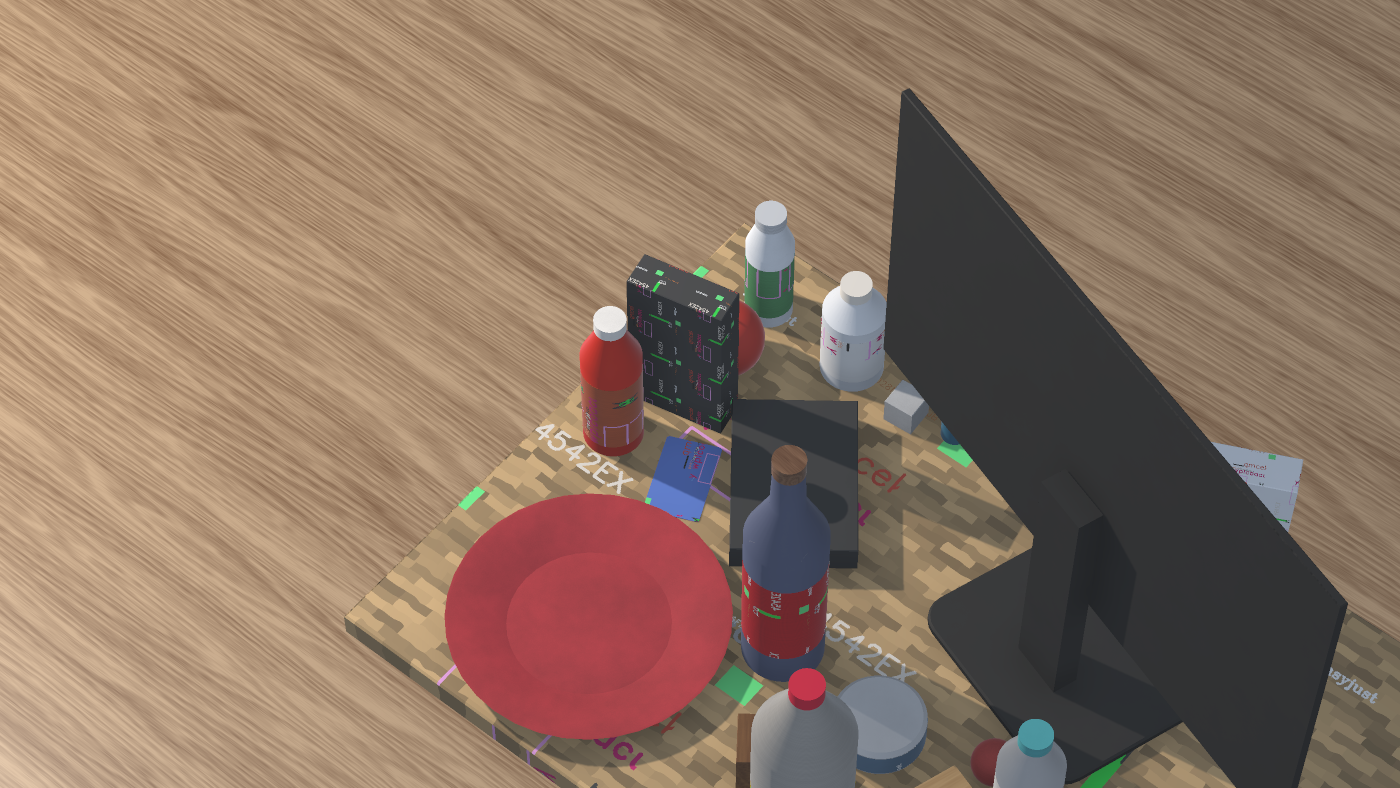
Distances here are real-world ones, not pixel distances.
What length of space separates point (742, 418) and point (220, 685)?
0.929m

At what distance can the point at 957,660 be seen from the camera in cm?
330.3

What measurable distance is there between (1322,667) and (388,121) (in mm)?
2009

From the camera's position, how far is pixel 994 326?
121.90 inches

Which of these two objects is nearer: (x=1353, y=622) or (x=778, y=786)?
(x=778, y=786)

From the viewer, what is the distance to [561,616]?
10.942 ft

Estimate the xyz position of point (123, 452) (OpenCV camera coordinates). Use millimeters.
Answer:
(-671, 68, 4272)

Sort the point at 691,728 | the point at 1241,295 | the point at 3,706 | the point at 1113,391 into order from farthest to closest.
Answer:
the point at 1241,295
the point at 3,706
the point at 691,728
the point at 1113,391

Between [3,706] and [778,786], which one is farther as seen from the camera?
[3,706]

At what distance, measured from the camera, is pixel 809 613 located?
321.6 cm

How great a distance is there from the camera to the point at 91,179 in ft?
14.779

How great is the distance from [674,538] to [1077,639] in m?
0.392

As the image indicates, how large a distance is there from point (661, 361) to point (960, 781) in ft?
1.629

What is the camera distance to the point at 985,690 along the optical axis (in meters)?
3.284

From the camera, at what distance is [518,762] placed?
403.6 centimetres

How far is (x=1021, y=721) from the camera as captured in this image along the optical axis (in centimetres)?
326.5

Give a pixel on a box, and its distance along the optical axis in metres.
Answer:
(826, 465), 3.398 metres

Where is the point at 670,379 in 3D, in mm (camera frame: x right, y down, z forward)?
(-28, -14, 3424)
